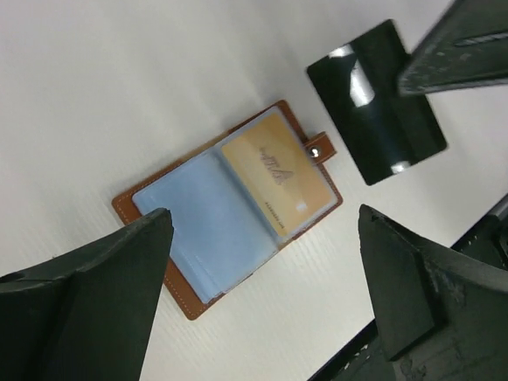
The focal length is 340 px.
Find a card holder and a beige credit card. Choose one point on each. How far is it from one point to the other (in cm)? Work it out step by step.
Card holder: pixel (238, 206), depth ≈ 26.0 cm
Beige credit card: pixel (267, 157), depth ≈ 26.9 cm
Gap across the image ≈ 4.4 cm
Depth gap = 26.9 − 26.0 = 0.9 cm
Distance = √(gap across the image² + depth gap²) = √(4.4² + 0.9²) = 4.5 cm
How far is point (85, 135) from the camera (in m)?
0.24
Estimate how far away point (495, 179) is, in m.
0.37
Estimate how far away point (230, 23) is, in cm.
28.2
